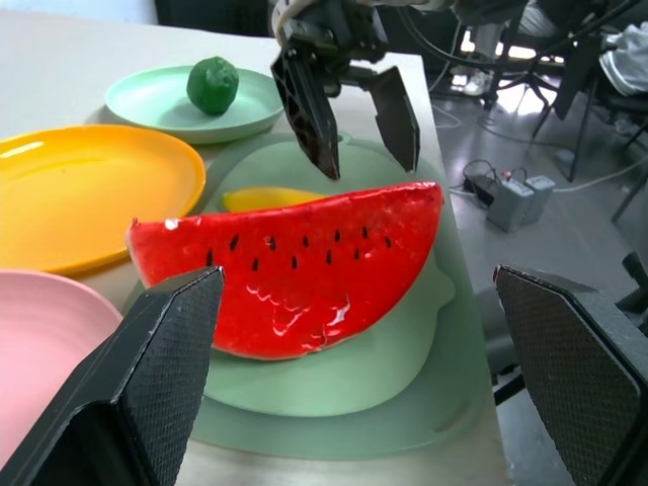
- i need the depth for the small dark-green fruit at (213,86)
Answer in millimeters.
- approximately 407 millimeters
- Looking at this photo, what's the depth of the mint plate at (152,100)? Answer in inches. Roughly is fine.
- approximately 18 inches
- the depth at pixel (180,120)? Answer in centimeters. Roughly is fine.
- approximately 42 centimeters
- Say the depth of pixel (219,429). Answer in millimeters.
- approximately 180 millimeters
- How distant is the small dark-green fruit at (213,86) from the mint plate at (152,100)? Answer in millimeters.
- approximately 90 millimeters
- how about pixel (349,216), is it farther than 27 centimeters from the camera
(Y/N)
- N
